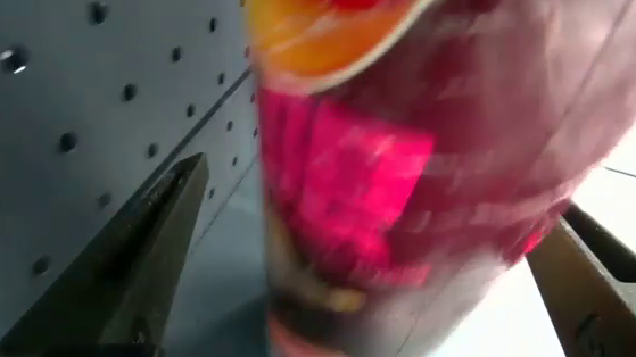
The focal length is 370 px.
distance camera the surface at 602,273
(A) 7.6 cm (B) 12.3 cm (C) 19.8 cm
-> (A) 7.6 cm
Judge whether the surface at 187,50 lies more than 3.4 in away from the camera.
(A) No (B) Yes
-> (B) Yes
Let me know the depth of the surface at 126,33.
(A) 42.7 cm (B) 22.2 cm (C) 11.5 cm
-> (C) 11.5 cm
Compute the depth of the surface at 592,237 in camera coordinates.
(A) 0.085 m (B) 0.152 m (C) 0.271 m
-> (A) 0.085 m
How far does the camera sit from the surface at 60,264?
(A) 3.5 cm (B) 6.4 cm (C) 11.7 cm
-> (C) 11.7 cm
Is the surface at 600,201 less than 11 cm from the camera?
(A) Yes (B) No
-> (B) No
